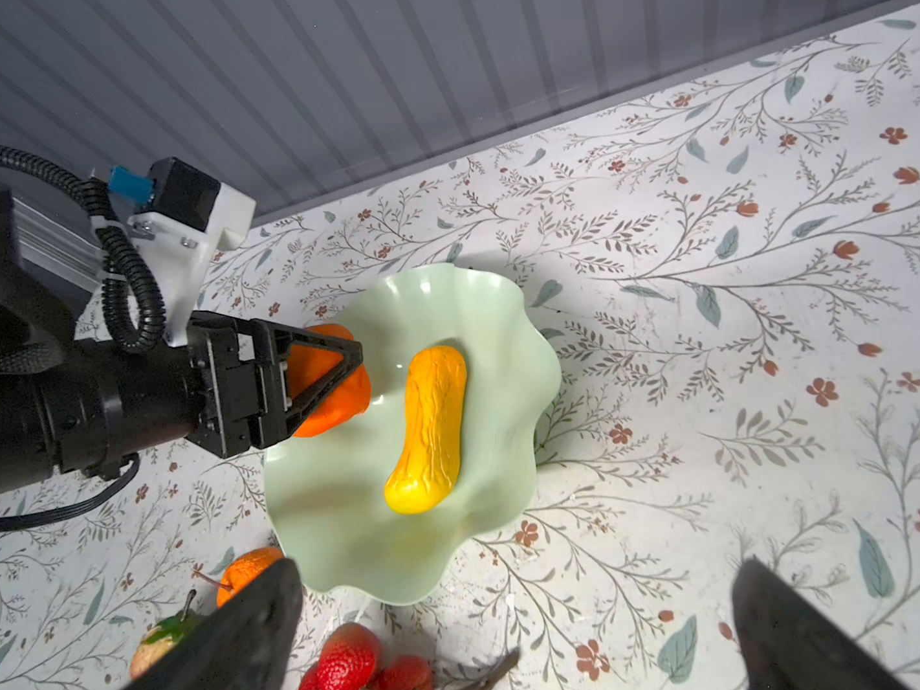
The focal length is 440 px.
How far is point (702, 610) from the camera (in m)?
0.24
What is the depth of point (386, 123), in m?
0.53
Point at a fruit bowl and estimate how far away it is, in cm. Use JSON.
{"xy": [361, 546], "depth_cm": 29.4}
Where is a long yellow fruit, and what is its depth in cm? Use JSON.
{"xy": [426, 473], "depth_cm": 29.5}
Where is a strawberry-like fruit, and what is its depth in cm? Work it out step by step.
Position in the image: (348, 662)
Edge pixels: (322, 649), (369, 680)
Size in pixels = √((369 − 322)² + (680 − 649)²) = 56 px
Actual size ≈ 3.2 cm
Distance = focal length × actual size ÷ size in pixels = 440 × 3.2 ÷ 56 = 25.1 cm
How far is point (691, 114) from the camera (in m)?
0.42
